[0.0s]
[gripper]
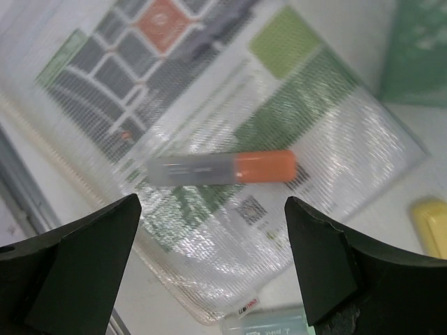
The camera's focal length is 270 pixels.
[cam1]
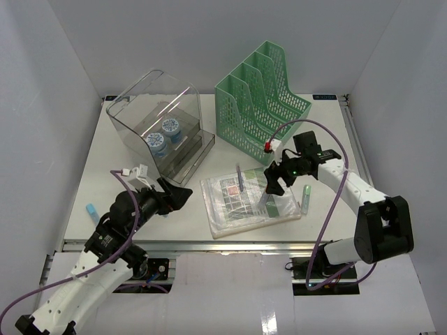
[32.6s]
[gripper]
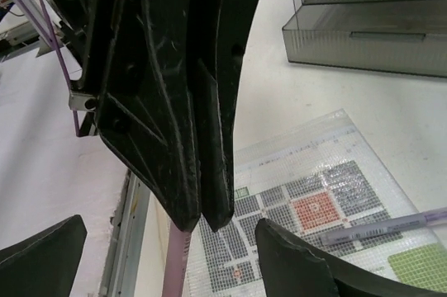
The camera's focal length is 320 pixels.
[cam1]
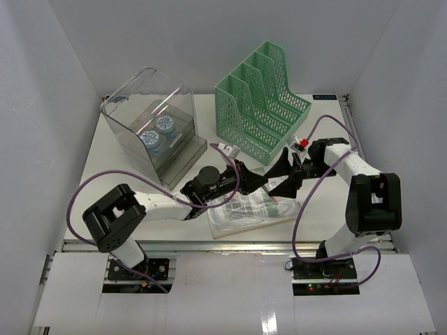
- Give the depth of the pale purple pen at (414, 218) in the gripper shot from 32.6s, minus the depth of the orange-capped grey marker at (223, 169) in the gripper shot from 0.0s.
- 4.5 centimetres
